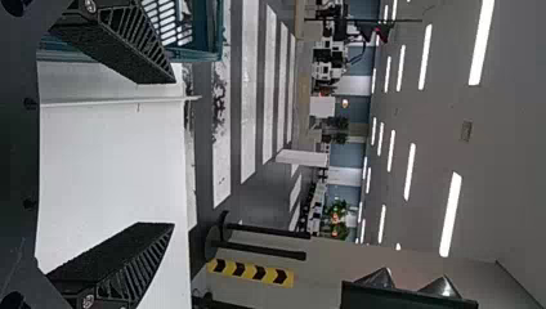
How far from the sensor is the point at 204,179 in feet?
7.759

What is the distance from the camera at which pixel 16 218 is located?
118 millimetres

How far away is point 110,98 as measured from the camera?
42.3 centimetres

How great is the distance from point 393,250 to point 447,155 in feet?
6.903

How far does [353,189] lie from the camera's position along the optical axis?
1322.8cm

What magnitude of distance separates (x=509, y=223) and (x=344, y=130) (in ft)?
35.360

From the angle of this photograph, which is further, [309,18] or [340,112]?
[340,112]

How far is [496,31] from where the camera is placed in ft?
10.137

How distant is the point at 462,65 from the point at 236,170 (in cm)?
346.5

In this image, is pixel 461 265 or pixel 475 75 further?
pixel 475 75

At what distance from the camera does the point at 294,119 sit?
6700 mm

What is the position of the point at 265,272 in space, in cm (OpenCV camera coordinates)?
(-6.4, 104.8, 244.7)

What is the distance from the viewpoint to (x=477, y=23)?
3.561 metres

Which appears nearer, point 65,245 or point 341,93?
point 65,245

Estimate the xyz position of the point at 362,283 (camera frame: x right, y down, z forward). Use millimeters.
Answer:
(526, 771, 1636)

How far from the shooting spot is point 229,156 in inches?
113.43

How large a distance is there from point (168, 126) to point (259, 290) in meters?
2.295
